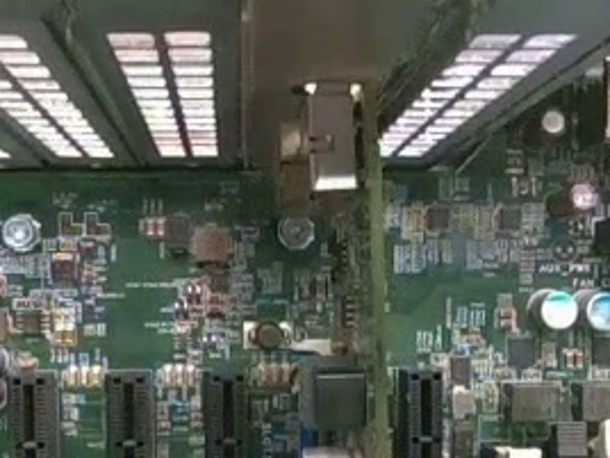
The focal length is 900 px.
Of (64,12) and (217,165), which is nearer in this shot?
(64,12)

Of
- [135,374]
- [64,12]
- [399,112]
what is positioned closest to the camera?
[64,12]

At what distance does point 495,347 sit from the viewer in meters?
0.197

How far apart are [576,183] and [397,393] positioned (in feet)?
0.199

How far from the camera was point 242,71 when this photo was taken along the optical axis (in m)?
0.117

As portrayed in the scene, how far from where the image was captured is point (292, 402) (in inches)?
7.55

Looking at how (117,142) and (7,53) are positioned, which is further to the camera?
(117,142)

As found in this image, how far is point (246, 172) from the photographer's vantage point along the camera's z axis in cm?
19.5

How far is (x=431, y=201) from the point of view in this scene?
0.653ft

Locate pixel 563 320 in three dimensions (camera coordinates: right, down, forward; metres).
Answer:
(0.055, 0.020, 0.192)

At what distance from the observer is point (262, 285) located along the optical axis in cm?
19.4

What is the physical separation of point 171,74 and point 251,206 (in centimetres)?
7.8

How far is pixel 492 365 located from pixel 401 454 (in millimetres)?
28

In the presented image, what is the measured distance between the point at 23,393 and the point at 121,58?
0.311ft

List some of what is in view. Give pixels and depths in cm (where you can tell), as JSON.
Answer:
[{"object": "gpu", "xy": [347, 354]}, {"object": "motherboard", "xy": [139, 331], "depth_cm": 19.1}]

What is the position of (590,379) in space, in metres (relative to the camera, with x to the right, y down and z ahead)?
(0.063, 0.033, 0.198)

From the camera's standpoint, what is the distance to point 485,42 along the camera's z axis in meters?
0.108

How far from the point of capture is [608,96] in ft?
0.613
